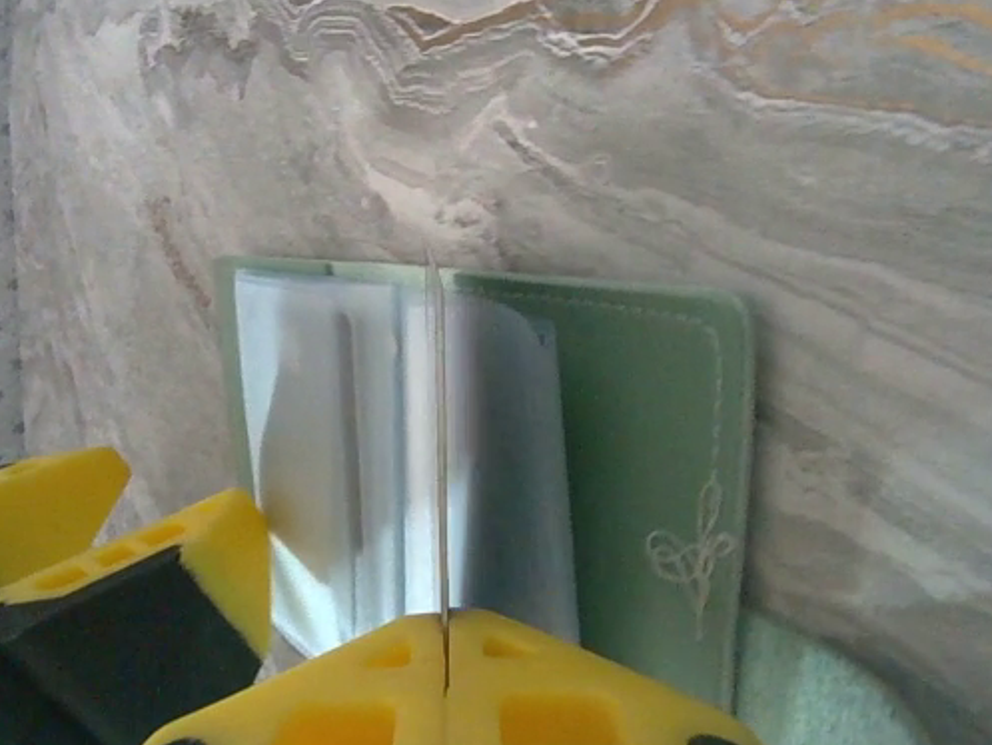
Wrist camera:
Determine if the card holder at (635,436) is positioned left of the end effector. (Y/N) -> N
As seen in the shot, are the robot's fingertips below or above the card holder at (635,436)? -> below
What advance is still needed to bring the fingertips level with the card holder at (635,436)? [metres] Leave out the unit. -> 0.028
